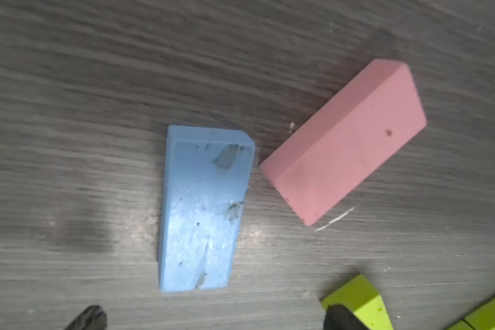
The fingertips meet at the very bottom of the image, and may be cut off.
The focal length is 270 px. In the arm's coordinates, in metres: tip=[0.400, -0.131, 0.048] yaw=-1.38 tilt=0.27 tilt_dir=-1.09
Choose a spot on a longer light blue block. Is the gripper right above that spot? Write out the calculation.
Longer light blue block: pixel (210, 156)
Going straight down, the gripper lands at: (201, 294)
Offset right in the picture: about 0.002 m
Offset up in the picture: about 0.055 m
Picture right, in the arm's axes = (cos(yaw), sin(yaw)) = (cos(-1.38), sin(-1.38)) = (0.190, -0.982)
Picture up, in the arm's axes = (-sin(yaw), cos(yaw)) = (0.982, 0.190)
Move = offset right * picture right + offset up * picture up = 0.002 * (0.190, -0.982) + 0.055 * (0.982, 0.190) = (0.054, 0.008) m
Goal = tip + move = (0.400, -0.131) + (0.054, 0.008) = (0.454, -0.123) m
Length of the move = sqrt(0.054^2 + 0.008^2) = 0.055 m
Lined up (within 0.02 m)? 0.055 >= 0.02, so no
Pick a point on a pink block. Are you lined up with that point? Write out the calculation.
Pink block: pixel (368, 121)
Going straight down, the gripper lands at: (201, 294)
Offset right in the picture: about 0.057 m
Offset up in the picture: about 0.062 m
Picture right, in the arm's axes = (cos(yaw), sin(yaw)) = (cos(-1.38), sin(-1.38)) = (0.190, -0.982)
Picture up, in the arm's axes = (-sin(yaw), cos(yaw)) = (0.982, 0.190)
Move = offset right * picture right + offset up * picture up = 0.057 * (0.190, -0.982) + 0.062 * (0.982, 0.190) = (0.072, -0.044) m
Goal = tip + move = (0.400, -0.131) + (0.072, -0.044) = (0.472, -0.175) m
Length of the move = sqrt(0.072^2 + (-0.044)^2) = 0.084 m
Lined up (within 0.02 m)? 0.084 >= 0.02, so no
